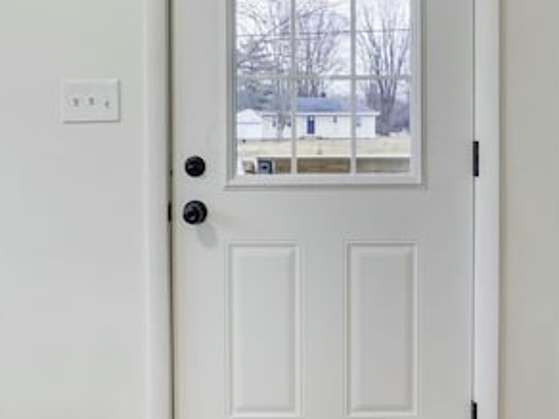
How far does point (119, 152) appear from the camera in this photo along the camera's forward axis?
1.72 m

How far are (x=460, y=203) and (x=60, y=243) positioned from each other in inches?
46.2

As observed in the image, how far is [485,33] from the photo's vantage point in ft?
5.16

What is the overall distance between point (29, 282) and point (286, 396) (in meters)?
0.82

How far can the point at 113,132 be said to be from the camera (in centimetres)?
172

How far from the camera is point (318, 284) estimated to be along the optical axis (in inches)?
68.5

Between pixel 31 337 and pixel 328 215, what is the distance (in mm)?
938

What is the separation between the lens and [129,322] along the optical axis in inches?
70.6

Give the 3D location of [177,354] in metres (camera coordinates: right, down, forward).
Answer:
(-0.29, 0.41, 1.80)

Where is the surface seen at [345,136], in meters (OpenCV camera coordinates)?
(0.20, -0.22, 1.68)

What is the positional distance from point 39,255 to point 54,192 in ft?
0.63

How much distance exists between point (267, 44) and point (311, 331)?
2.79 feet

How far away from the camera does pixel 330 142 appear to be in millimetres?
1689

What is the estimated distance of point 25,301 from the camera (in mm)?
1815

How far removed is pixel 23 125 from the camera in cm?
174

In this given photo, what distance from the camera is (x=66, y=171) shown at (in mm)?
1747

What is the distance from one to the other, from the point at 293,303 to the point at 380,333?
27cm

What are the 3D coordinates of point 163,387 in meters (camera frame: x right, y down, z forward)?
(-0.32, 0.50, 1.79)
